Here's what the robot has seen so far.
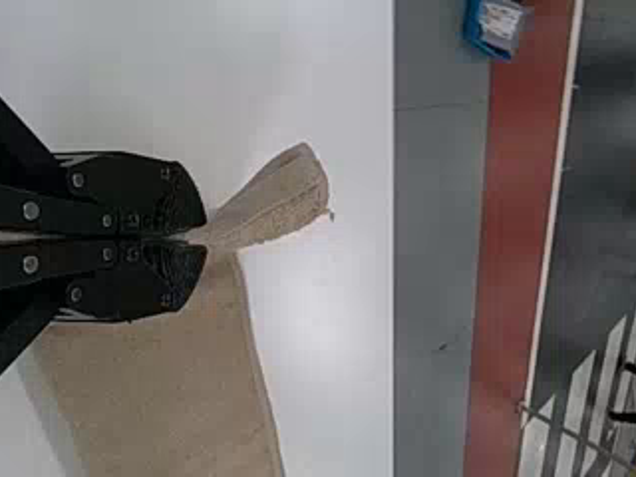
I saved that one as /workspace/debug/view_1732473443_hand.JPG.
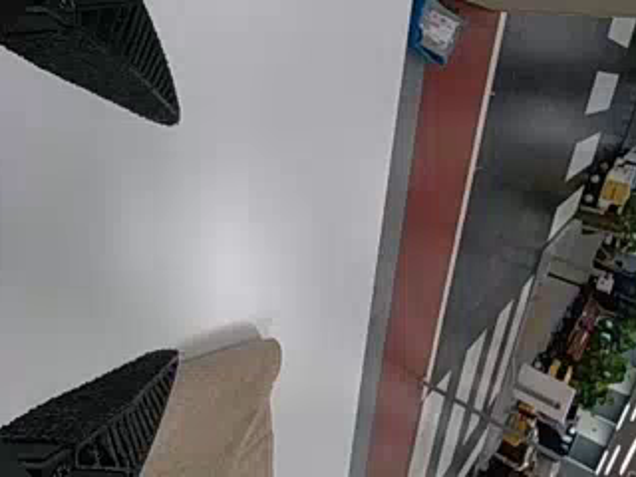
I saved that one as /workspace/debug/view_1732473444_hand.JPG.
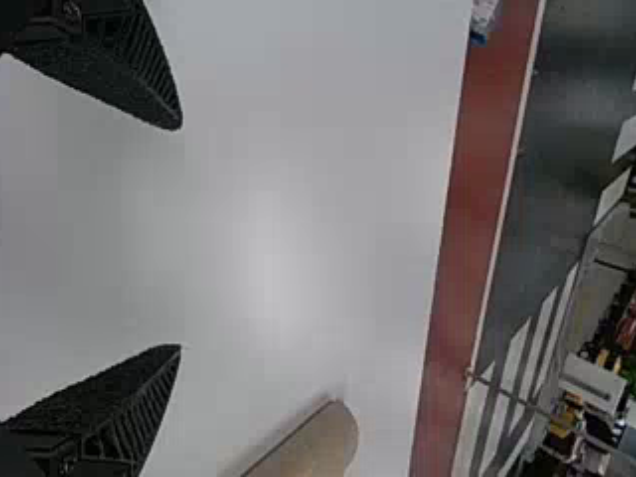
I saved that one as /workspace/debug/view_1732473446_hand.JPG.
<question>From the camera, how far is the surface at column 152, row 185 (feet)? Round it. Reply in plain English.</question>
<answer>The camera's distance to the surface at column 152, row 185 comes out to 1 foot.</answer>
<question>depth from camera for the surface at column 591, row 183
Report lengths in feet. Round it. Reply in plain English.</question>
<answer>The camera sees the surface at column 591, row 183 at a depth of 16 feet.</answer>
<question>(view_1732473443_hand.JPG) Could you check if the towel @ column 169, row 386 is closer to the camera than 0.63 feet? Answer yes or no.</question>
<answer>No</answer>
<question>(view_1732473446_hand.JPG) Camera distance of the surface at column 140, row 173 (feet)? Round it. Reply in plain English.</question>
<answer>The camera depth at the surface at column 140, row 173 is 1 foot.</answer>
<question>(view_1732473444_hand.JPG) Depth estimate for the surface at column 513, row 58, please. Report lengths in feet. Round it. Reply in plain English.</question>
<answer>The z-distance from the camera to the surface at column 513, row 58 is 10 feet.</answer>
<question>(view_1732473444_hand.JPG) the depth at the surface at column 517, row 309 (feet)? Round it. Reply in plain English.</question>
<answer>The estimated depth of the surface at column 517, row 309 from the camera is 19 feet.</answer>
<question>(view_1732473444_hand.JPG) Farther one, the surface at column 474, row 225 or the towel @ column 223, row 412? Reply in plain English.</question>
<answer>Comparing the surface at column 474, row 225 with the towel @ column 223, row 412, the object at greater depth is the surface at column 474, row 225.</answer>
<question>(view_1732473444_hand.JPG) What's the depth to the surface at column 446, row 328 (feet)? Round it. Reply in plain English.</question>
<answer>The camera sees the surface at column 446, row 328 at a depth of 12 feet.</answer>
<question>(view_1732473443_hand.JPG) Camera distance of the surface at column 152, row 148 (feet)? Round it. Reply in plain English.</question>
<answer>Looking through the camera, the surface at column 152, row 148 is about 1 foot away.</answer>
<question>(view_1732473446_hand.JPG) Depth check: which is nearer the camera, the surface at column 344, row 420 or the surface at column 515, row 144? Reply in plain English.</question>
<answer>From the camera's viewpoint, the closer of the surface at column 344, row 420 and the surface at column 515, row 144 is the surface at column 344, row 420.</answer>
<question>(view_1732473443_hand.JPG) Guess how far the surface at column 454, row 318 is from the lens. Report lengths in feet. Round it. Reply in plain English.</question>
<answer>In camera coordinates, the surface at column 454, row 318 has a depth of 7 feet.</answer>
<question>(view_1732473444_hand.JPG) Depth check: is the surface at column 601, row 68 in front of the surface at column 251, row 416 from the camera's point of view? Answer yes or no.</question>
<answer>No</answer>
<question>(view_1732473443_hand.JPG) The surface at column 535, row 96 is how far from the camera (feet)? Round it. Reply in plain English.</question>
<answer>The surface at column 535, row 96 is at a depth of 7 feet.</answer>
